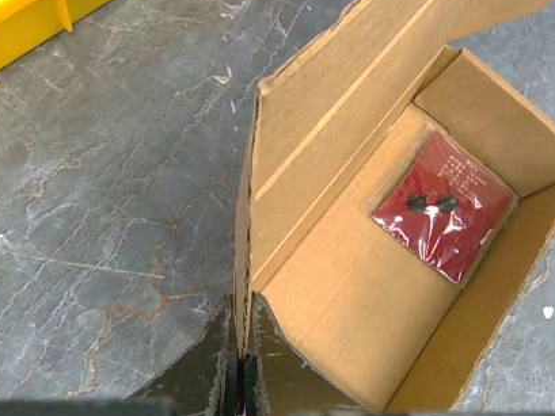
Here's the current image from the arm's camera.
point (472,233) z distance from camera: 30.2 cm
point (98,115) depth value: 27.7 cm
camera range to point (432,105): 31.0 cm
